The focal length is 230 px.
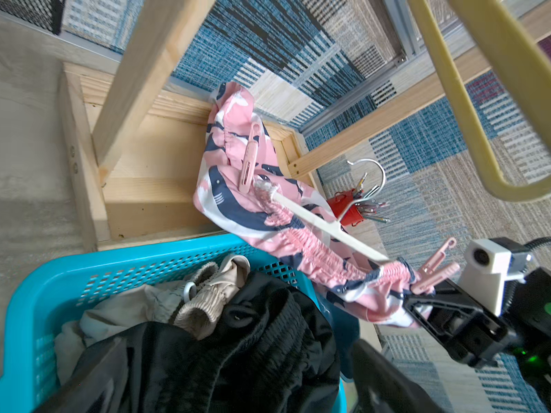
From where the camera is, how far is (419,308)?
35.6 cm

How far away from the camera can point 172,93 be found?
377mm

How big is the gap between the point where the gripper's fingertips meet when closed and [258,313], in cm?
17.2

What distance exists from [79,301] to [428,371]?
0.832 m

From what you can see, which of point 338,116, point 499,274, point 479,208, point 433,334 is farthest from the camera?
point 338,116

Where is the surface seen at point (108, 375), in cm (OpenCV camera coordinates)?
(-4.9, 4.6, 6.2)

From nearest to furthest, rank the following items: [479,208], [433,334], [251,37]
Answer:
[433,334]
[251,37]
[479,208]

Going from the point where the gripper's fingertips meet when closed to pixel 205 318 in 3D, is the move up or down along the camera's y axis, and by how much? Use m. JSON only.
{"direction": "down", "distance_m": 0.062}

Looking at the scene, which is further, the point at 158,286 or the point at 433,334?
the point at 433,334

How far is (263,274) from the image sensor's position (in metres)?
0.296

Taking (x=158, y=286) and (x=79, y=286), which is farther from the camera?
(x=158, y=286)

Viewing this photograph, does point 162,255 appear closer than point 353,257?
Yes

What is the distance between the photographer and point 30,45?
25.8cm

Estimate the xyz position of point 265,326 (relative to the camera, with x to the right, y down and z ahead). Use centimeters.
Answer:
(-1.2, 11.9, 25.0)

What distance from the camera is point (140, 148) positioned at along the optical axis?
0.320m

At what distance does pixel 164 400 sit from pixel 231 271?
126 millimetres

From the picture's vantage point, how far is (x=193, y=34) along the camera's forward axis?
139 millimetres

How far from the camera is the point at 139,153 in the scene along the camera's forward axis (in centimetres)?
31.6

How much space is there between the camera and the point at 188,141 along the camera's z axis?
0.392 meters

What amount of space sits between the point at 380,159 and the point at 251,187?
0.566 m

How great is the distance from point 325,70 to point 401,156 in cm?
30.5

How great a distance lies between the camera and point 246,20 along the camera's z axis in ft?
1.495

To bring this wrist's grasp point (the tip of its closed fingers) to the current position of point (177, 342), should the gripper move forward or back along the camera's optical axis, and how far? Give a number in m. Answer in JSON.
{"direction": "forward", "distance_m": 0.101}

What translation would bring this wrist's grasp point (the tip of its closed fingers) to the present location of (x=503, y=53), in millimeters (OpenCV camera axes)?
(105, -106, 11)

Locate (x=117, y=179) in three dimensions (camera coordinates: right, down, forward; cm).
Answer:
(-21.1, -3.4, 28.2)

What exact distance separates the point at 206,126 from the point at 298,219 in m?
0.268

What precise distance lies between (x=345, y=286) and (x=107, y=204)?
32.1cm
